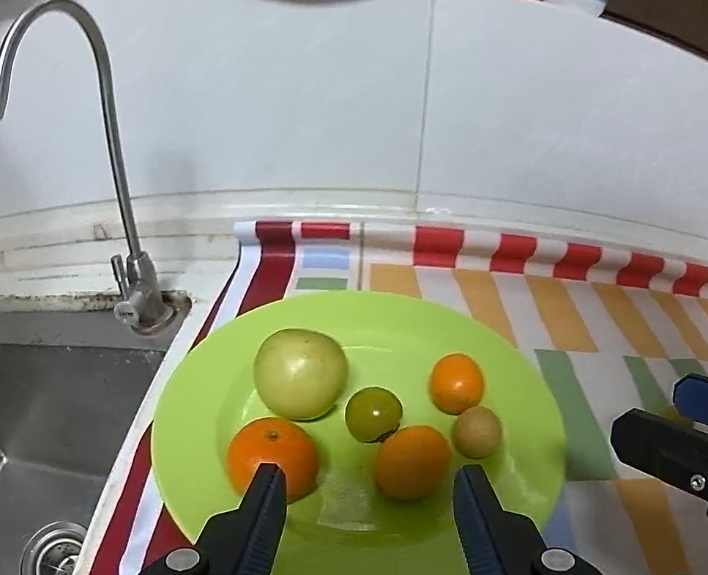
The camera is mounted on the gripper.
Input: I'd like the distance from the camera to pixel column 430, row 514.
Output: 186 mm.
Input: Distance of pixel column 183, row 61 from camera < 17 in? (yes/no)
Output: Yes.
